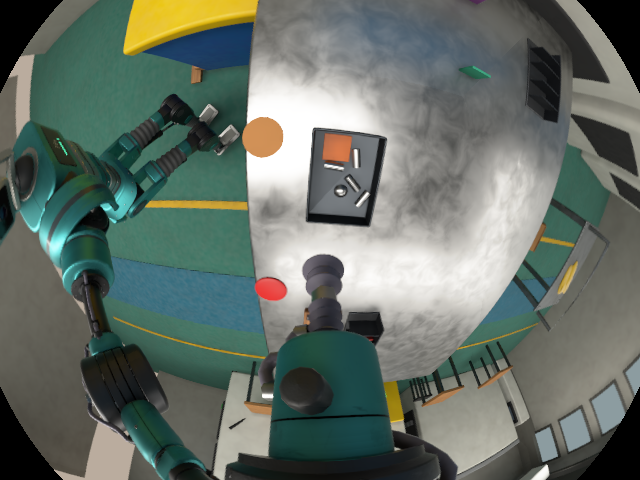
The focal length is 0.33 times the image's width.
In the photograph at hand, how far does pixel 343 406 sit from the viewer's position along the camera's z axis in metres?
0.044

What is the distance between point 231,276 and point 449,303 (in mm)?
1573

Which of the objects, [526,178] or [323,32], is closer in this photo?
[323,32]

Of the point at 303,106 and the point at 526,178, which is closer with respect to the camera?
the point at 303,106

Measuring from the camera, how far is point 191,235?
1444mm

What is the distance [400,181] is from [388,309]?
404mm

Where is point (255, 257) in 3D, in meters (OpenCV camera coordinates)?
(-0.158, 0.043, 0.503)

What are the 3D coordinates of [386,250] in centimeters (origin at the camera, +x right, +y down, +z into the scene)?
(16.1, 2.5, 49.7)

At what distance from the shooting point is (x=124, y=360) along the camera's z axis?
0.414 ft

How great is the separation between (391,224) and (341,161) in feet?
0.601

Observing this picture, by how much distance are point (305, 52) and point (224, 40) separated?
557 mm

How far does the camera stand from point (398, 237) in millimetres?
478

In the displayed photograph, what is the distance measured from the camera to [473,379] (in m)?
3.220

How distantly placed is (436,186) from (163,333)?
11.522 ft

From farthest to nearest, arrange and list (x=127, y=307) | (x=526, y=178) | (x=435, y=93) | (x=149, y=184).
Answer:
(x=127, y=307) > (x=149, y=184) > (x=526, y=178) > (x=435, y=93)

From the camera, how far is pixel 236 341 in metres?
2.238

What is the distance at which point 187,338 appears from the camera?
7.548ft

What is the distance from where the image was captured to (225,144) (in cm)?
106.5

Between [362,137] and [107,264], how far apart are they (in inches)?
19.18

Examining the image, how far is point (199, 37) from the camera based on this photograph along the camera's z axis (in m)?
0.400

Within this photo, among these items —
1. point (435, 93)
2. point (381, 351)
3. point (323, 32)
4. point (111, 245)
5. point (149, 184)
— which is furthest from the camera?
point (111, 245)

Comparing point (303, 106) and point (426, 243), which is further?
point (426, 243)

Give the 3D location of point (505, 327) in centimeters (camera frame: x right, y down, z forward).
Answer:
(328.2, 154.8, 250.2)
